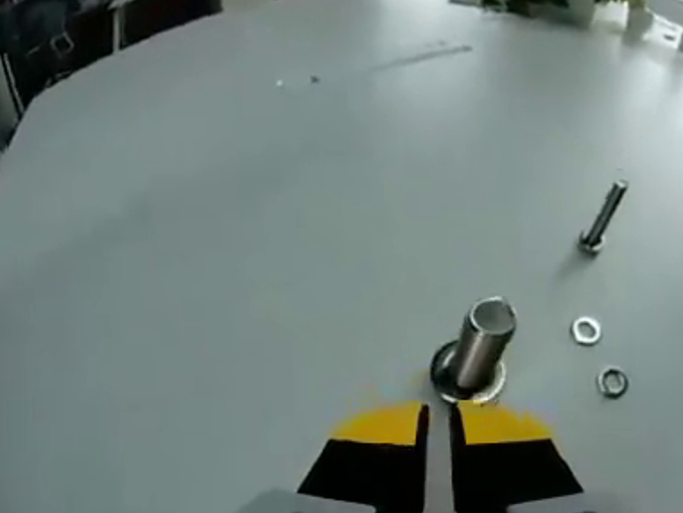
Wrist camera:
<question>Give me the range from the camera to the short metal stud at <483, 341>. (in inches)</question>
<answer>5.1 in, roughly.</answer>
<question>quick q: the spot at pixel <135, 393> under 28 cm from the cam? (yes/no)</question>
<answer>Yes.</answer>
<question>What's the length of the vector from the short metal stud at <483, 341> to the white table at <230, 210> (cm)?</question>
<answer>About 21.6 cm, straight-line.</answer>
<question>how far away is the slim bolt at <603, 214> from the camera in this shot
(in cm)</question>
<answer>Its depth is about 19.5 cm.</answer>
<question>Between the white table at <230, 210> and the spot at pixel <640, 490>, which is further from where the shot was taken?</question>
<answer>The white table at <230, 210> lies farther out.</answer>
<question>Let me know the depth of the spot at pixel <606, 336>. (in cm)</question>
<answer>Approximately 18.0 cm.</answer>
